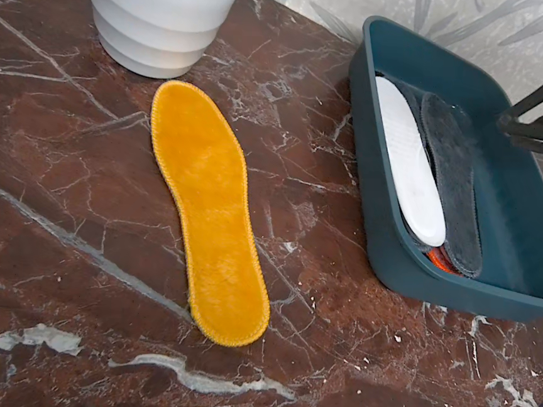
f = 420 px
Operator: How far should the jaws open to grab the yellow insole at (198, 154)? Answer in millimeters. Just the number.
Robot: 58
Operator: Length of the yellow insole at (198, 154) (longest side)? Answer in millimeters. Just the number.
Robot: 236
Operator: Checking: how far is the white insole at (404, 143) from my camera right now? Answer in millimeters. Just the number.
Robot: 455
